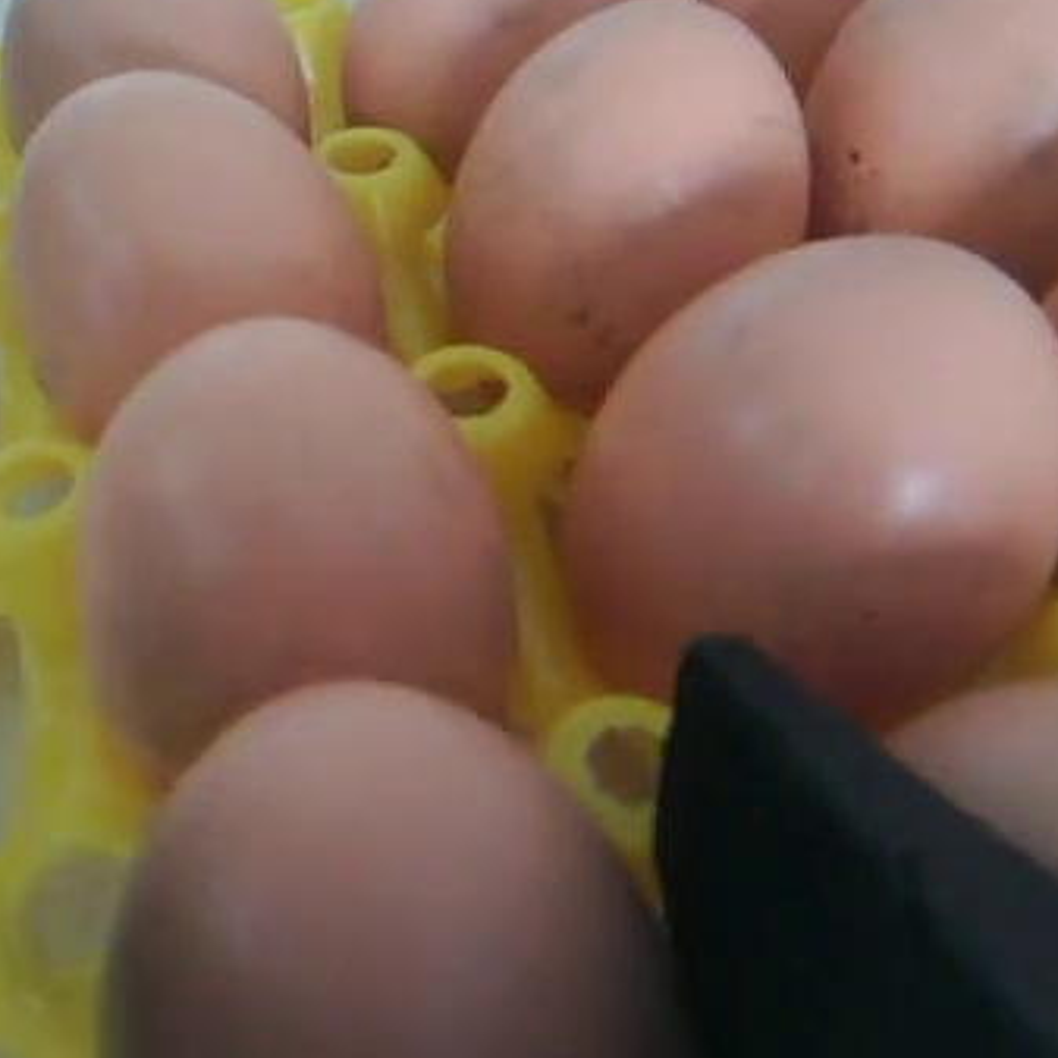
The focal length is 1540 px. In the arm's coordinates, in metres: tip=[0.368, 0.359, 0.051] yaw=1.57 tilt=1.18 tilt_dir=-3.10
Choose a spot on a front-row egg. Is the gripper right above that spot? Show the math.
Front-row egg: at (390, 940)
Going straight down, the gripper lands at: (314, 749)
Gap right in the picture ≈ 0.006 m
Gap up in the picture ≈ -0.021 m
Picture right, in the arm's axes = (cos(yaw), sin(yaw)) = (cos(1.57), sin(1.57)) = (0.001, 1.000)
Picture up, in the arm's axes = (-sin(yaw), cos(yaw)) = (-1.000, 0.001)
Move = gap right × picture right + gap up × picture up = 0.006 × (0.001, 1.000) + (-0.021) × (-1.000, 0.001) = (0.021, 0.006) m
Target = tip + move = (0.368, 0.359) + (0.021, 0.006) = (0.389, 0.365) m
Distance to move = √(0.021² + 0.006²) = 0.022 m
Lined up (within 0.02 m)? 0.022 ≥ 0.02, so no
